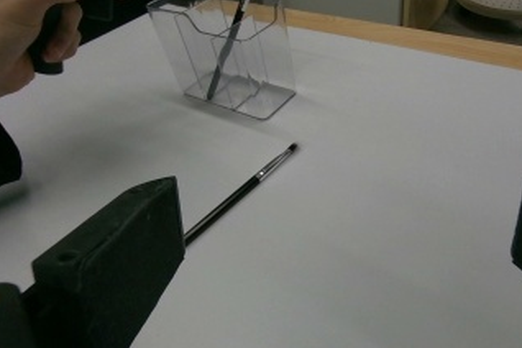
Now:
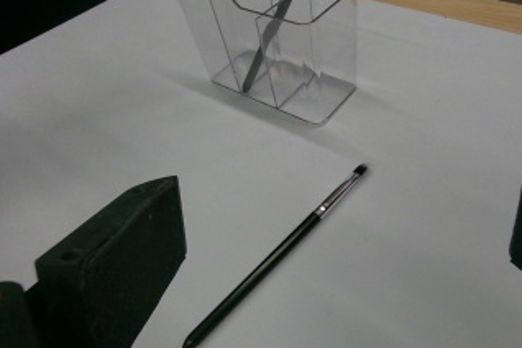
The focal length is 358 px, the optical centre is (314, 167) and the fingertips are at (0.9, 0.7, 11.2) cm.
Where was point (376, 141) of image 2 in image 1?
[310, 130]
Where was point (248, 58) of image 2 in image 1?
[211, 75]
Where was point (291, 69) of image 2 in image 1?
[245, 82]
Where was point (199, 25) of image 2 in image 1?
[172, 49]
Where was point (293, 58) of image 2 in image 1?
[243, 72]
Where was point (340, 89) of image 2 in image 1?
[282, 94]
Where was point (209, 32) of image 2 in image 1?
[180, 54]
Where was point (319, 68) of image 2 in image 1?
[260, 77]
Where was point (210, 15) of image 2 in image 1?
[181, 43]
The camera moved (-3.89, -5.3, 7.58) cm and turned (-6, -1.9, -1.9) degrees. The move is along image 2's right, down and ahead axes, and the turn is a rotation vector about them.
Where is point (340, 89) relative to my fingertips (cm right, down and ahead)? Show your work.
In image 1: (282, 94)
Lens distortion: small
Corrected for the turn = (282, 94) rotated by (6, 1.9, 1.9) degrees = (296, 53)
Parallax in x = 296 - 340 = -44 px
Pixels from centre = 296 - 314 = -18 px
Depth = (focal length × move right - pixels from centre × move ahead) / parallax = (358 × (-3.89) - (-18) × 7.58) / (-44) = (-1392.62 - (-136.44)) / (-44) = -1256.18 / (-44) = 28.5 cm
Right of the camera = (x - centre x) × depth / focal length = (340 - 314) × 28.5 / 358 = 2.1 cm
Down from the camera = (y - centre y) × depth / focal length = (89 - 167) × 28.5 / 358 = -6.2 cm
From the fingertips = (right, down, depth) - fingertips = (2.1, -6.2, 28.5) - (0.9, 0.7, 11.2) = (1.2, -6.9, 17.3) cm
If I closed now, would that point be between the fingertips? no
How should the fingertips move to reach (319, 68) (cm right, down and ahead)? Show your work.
In image 1: (260, 77)
Lens distortion: small
Corrected for the turn = (260, 77) rotated by (6, 1.9, 1.9) degrees = (274, 35)
Parallax in x = 274 - 319 = -45 px
Pixels from centre = 274 - 314 = -40 px
Depth = (focal length × move right - pixels from centre × move ahead) / parallax = (358 × (-3.89) - (-40) × 7.58) / (-45) = (-1392.62 - (-303.2)) / (-45) = -1089.42 / (-45) = 24.2 cm
Right of the camera = (x - centre x) × depth / focal length = (319 - 314) × 24.2 / 358 = 0.3 cm
Down from the camera = (y - centre y) × depth / focal length = (68 - 167) × 24.2 / 358 = -6.7 cm
From the fingertips = (right, down, depth) - fingertips = (0.3, -6.7, 24.2) - (0.9, 0.7, 11.2) = (-0.6, -7.4, 13.0) cm
If I closed now, would that point be between the fingertips? no
